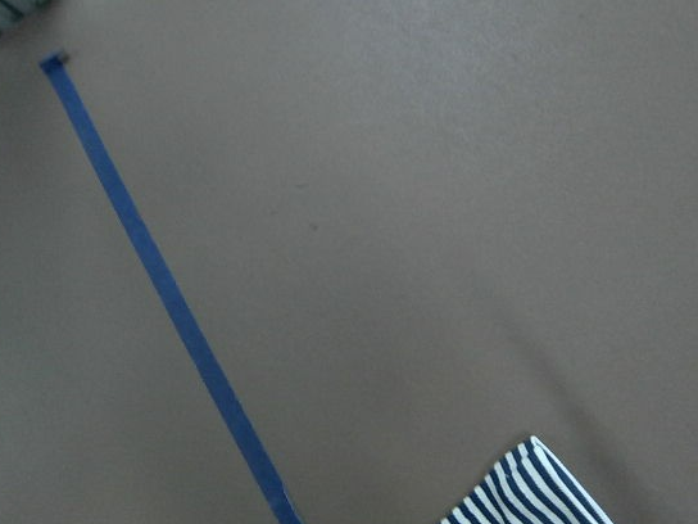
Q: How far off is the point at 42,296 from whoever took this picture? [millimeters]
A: 289 mm
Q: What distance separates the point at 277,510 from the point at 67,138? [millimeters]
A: 208 mm
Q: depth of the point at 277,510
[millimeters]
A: 249 mm
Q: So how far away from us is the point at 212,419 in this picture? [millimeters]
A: 263 mm
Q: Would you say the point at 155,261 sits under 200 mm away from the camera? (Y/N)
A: N
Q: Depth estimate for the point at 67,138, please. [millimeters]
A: 301 mm
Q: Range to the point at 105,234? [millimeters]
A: 288 mm
